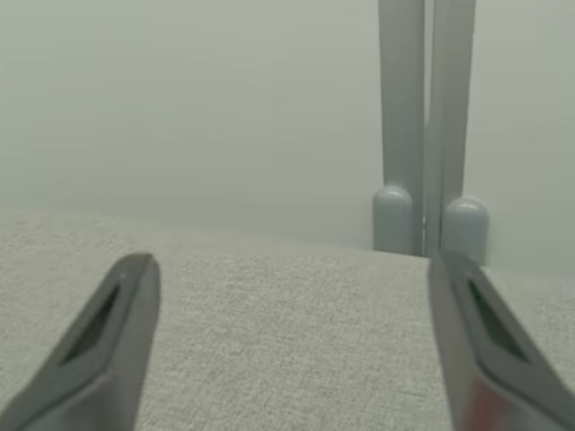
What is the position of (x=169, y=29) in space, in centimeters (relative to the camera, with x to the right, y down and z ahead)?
(-11.1, -17.6, 64.2)

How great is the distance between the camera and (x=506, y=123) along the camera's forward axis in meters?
0.569

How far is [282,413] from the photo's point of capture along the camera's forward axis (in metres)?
0.257

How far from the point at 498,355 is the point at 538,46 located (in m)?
0.491

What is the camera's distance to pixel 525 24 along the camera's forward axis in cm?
52.2

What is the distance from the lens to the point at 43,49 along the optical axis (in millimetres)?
704

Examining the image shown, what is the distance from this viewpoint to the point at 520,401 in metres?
0.081

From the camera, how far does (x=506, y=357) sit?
0.289 feet

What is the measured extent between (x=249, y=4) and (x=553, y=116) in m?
0.273

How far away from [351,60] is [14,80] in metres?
0.385

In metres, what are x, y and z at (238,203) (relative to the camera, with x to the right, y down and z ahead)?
(-0.052, -0.012, 0.725)

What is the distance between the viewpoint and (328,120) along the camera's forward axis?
2.082 feet

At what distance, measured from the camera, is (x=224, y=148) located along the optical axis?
693 millimetres

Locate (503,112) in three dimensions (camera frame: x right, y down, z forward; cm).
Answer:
(17.8, -8.5, 56.4)

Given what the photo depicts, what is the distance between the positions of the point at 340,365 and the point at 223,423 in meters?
0.054

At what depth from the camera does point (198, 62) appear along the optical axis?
2.131ft
